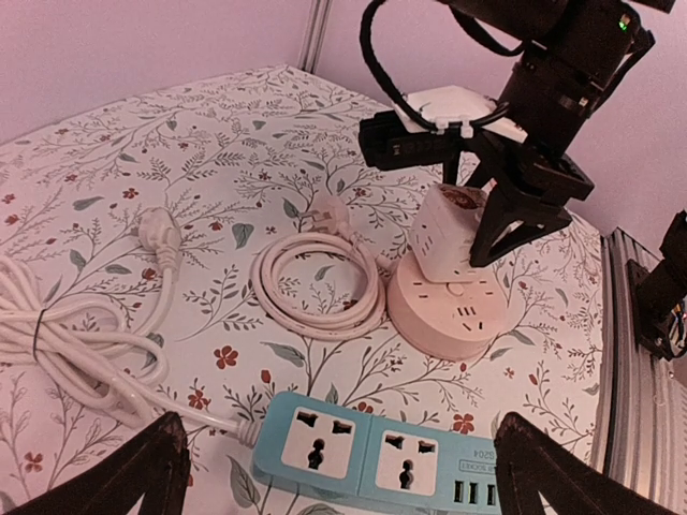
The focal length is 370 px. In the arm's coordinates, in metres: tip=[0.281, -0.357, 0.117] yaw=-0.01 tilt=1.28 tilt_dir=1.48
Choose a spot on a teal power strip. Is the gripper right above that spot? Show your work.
Teal power strip: at (333, 453)
Going straight down, the gripper lands at: (289, 500)
Gap right in the picture ≈ 0.018 m
Gap up in the picture ≈ 0.022 m
Picture right, in the arm's axes = (cos(yaw), sin(yaw)) = (cos(-0.01), sin(-0.01)) = (1.000, -0.010)
Picture up, in the arm's axes = (-sin(yaw), cos(yaw)) = (0.010, 1.000)
Move = gap right × picture right + gap up × picture up = 0.018 × (1.000, -0.010) + 0.022 × (0.010, 1.000) = (0.018, 0.022) m
Target = tip + move = (0.281, -0.357) + (0.018, 0.022) = (0.299, -0.335) m
Distance to move = √(0.018² + 0.022²) = 0.028 m
Lined up (within 0.02 m)? 0.028 ≥ 0.02, so no
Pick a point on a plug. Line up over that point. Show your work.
Plug: at (158, 230)
Going straight down, the gripper lands at: (289, 500)
Gap right in the picture ≈ -0.120 m
Gap up in the picture ≈ 0.164 m
Picture right, in the arm's axes = (cos(yaw), sin(yaw)) = (cos(-0.01), sin(-0.01)) = (1.000, -0.010)
Picture up, in the arm's axes = (-sin(yaw), cos(yaw)) = (0.010, 1.000)
Move = gap right × picture right + gap up × picture up = -0.120 × (1.000, -0.010) + 0.164 × (0.010, 1.000) = (-0.118, 0.165) m
Target = tip + move = (0.281, -0.357) + (-0.118, 0.165) = (0.163, -0.192) m
Distance to move = √((-0.118)² + 0.165²) = 0.203 m
Lined up before the move (within 0.02 m)? 0.203 ≥ 0.02, so no
